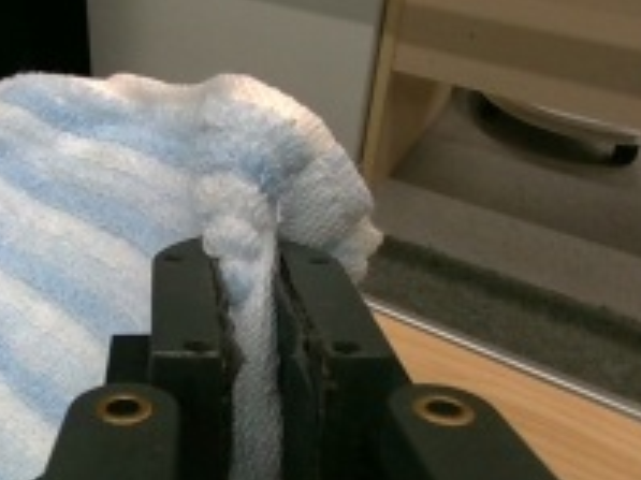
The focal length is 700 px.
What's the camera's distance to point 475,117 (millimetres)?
1943 mm.
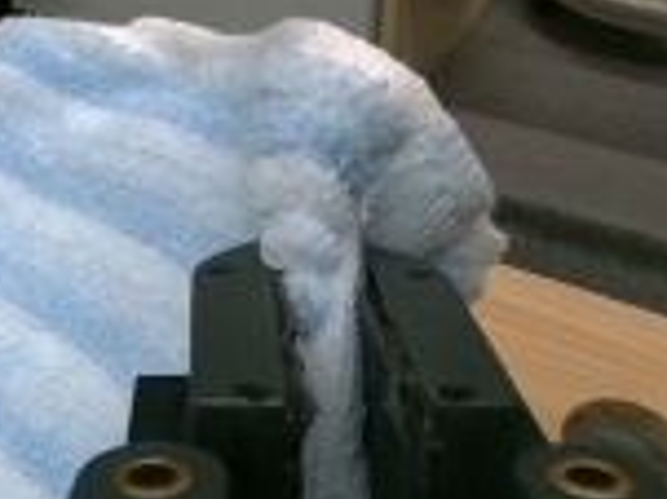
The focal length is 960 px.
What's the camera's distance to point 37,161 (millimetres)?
164 mm.
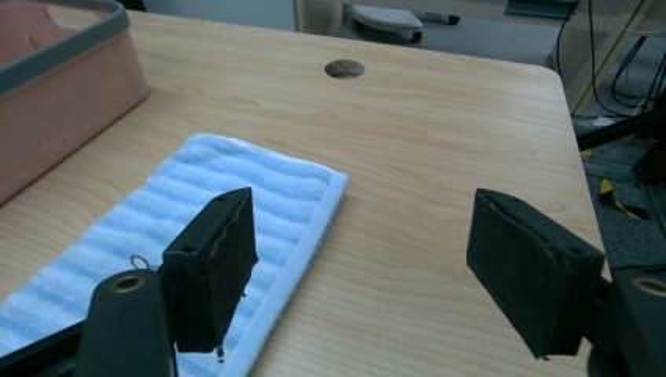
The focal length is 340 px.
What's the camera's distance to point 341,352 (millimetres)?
190 mm.
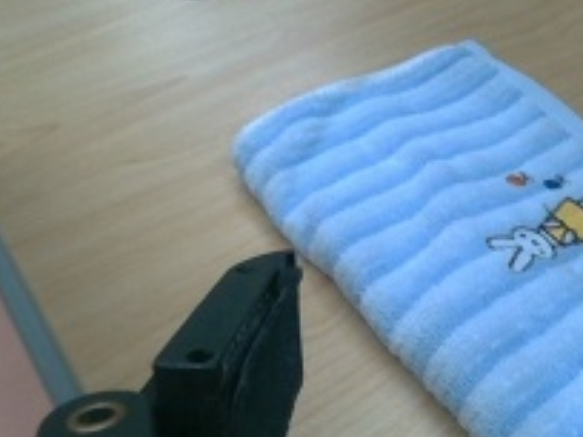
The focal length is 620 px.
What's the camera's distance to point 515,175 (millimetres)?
265 mm.
